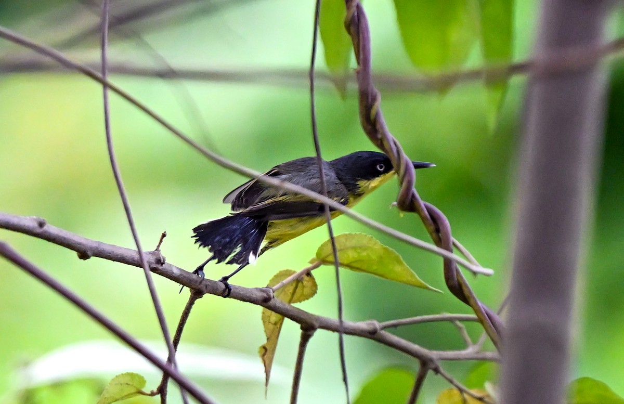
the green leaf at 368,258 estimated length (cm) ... 4.1
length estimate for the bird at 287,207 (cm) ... 10.1
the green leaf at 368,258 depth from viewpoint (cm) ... 29.6
